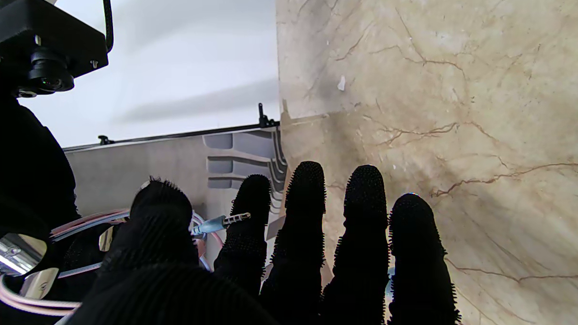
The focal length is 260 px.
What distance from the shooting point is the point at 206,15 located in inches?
49.54

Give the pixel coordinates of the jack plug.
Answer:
(222, 221)

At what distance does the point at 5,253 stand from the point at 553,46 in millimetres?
250

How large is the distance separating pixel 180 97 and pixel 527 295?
1.617 m

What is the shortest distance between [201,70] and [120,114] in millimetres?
545

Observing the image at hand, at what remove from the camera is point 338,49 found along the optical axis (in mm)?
358

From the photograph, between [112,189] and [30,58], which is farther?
[112,189]

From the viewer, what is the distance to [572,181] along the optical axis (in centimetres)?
12.5

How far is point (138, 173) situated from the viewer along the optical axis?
33.61 inches

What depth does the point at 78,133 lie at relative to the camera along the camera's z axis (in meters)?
1.513

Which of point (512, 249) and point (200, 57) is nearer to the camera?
point (512, 249)

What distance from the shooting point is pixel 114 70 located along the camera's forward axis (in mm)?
1353

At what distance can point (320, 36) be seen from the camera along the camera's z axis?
0.413m

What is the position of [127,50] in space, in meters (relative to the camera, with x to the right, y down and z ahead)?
(-0.806, -0.560, 1.306)

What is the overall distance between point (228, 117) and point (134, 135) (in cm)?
57.7

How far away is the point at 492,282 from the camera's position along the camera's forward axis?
6.97 inches

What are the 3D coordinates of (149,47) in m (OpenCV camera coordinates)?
(-0.699, -0.575, 1.317)
